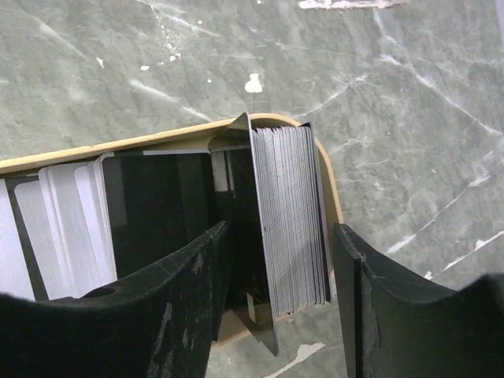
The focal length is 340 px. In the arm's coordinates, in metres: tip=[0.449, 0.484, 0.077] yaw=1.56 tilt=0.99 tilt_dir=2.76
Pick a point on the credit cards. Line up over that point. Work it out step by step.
Credit cards: at (290, 213)
Spot straight below the gripper: (279, 229)
Offset right in the picture ≈ 0.006 m
Offset up in the picture ≈ 0.007 m
Picture right, in the arm's axes = (cos(yaw), sin(yaw)) = (cos(1.56), sin(1.56)) = (0.011, 1.000)
Picture up, in the arm's axes = (-sin(yaw), cos(yaw)) = (-1.000, 0.011)
Move = offset right · picture right + offset up · picture up = 0.006 · (0.011, 1.000) + 0.007 · (-1.000, 0.011) = (-0.007, 0.006) m
Target = tip + move = (0.449, 0.484) + (-0.007, 0.006) = (0.442, 0.490) m
Length of the move = √((-0.007)² + 0.006²) = 0.009 m
Lined up before moving (within 0.02 m)? 0.009 < 0.02, so yes
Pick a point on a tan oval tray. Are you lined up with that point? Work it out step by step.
Tan oval tray: at (50, 156)
Spot straight below the gripper: (279, 229)
Offset right in the picture ≈ -0.087 m
Offset up in the picture ≈ 0.031 m
Picture right, in the arm's axes = (cos(yaw), sin(yaw)) = (cos(1.56), sin(1.56)) = (0.011, 1.000)
Picture up, in the arm's axes = (-sin(yaw), cos(yaw)) = (-1.000, 0.011)
Move = offset right · picture right + offset up · picture up = -0.087 · (0.011, 1.000) + 0.031 · (-1.000, 0.011) = (-0.032, -0.087) m
Target = tip + move = (0.449, 0.484) + (-0.032, -0.087) = (0.417, 0.397) m
Length of the move = √((-0.032)² + (-0.087)²) = 0.093 m
Lined up (within 0.02 m)? 0.093 ≥ 0.02, so no
